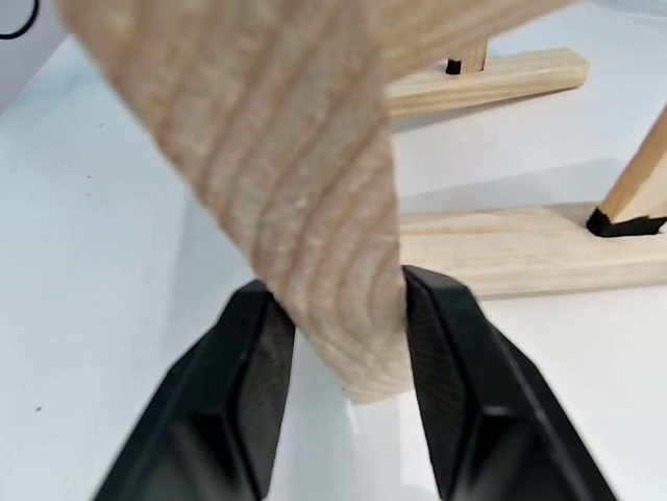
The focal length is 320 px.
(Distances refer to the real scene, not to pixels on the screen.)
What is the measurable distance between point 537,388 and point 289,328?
0.053m

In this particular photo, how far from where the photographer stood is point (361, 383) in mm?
114

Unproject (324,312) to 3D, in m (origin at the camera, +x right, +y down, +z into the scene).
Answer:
(-0.003, 0.010, 0.075)

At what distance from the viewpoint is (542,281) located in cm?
14.1

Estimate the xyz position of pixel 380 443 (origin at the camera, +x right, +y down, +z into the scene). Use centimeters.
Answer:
(1.6, 6.3, 11.5)

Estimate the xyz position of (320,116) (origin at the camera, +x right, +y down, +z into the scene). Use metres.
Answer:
(-0.003, -0.025, 0.052)

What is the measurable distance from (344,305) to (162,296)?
133mm

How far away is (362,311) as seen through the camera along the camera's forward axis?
3.01 inches

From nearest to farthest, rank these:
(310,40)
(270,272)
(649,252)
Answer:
(310,40) → (270,272) → (649,252)

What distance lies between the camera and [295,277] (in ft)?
0.218

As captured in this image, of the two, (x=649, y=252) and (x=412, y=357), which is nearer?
(x=412, y=357)

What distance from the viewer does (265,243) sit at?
2.42 inches

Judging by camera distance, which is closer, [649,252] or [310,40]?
[310,40]

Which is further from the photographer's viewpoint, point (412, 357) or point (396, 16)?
point (412, 357)

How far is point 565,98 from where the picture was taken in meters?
0.251

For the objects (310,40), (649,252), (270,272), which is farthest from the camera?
(649,252)

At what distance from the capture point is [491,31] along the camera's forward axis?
0.215ft

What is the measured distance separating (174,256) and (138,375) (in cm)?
6.9

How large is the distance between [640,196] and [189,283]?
214 millimetres

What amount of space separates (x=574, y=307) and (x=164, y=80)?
0.547 ft

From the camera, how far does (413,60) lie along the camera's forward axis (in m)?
0.060

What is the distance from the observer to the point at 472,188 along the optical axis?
0.638ft

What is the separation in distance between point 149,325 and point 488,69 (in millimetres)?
293
